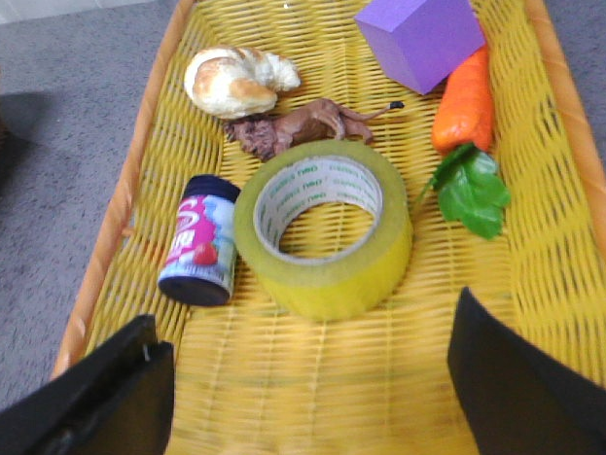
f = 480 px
How far does pixel (391, 74) lie from the point of view of this shot? A rough figure will do.
Answer: Roughly 15 inches from the viewpoint.
Where along the depth axis is pixel (326, 268), counting from the camera? A rough figure will do.
Answer: Roughly 11 inches.
Quick one: depth of pixel (65, 43)? A rough figure will do.
Answer: Maybe 22 inches.
depth of pixel (336, 31)
A rough figure will do.
Answer: Looks like 17 inches.
What's the straight distance from pixel (336, 31) over to pixel (391, 74)? A rough figure will do.
Answer: It comes to 3 inches.
Which one is deeper in the image, pixel (586, 316) or pixel (477, 191)?
Answer: Pixel (477, 191) is further away.
What's the depth to pixel (182, 372)? A rough figure will do.
Answer: Pixel (182, 372) sits about 12 inches away.
